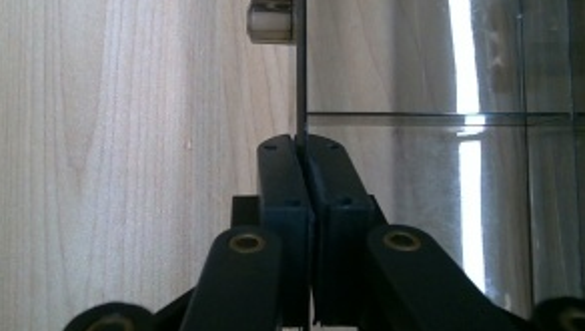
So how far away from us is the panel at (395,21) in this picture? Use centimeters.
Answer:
16.0 cm.
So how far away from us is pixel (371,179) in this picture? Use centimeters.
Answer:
15.8 cm.
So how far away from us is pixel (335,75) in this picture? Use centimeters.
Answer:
15.7 cm.
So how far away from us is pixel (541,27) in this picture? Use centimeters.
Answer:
16.6 cm.
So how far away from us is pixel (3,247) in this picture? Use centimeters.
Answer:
14.3 cm.
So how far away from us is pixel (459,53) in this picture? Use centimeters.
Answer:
16.2 cm.
